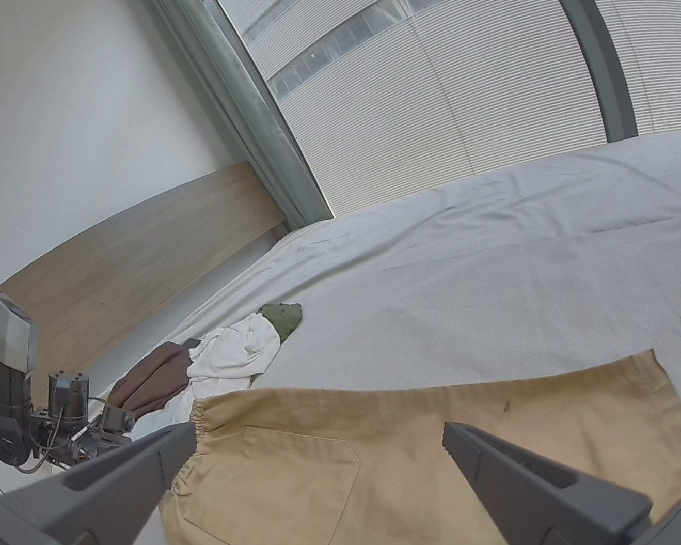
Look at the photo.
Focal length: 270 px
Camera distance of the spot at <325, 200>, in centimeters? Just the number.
139.6
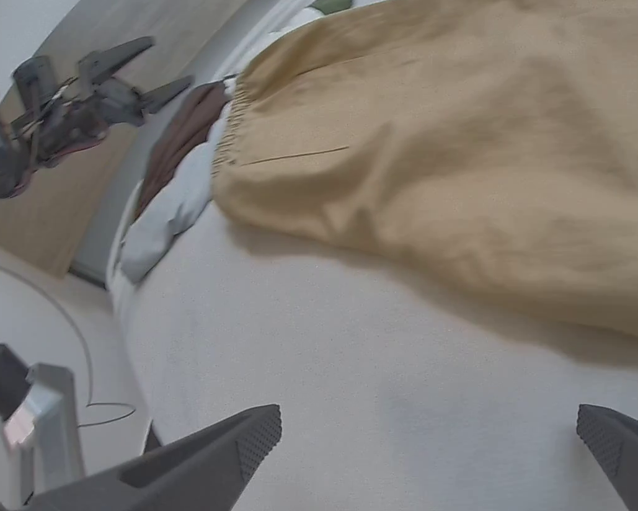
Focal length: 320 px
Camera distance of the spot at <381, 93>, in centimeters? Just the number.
21.2
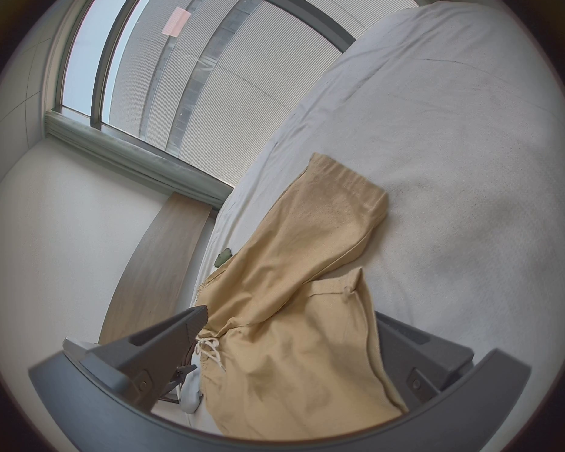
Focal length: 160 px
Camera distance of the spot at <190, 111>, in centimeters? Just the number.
90.1
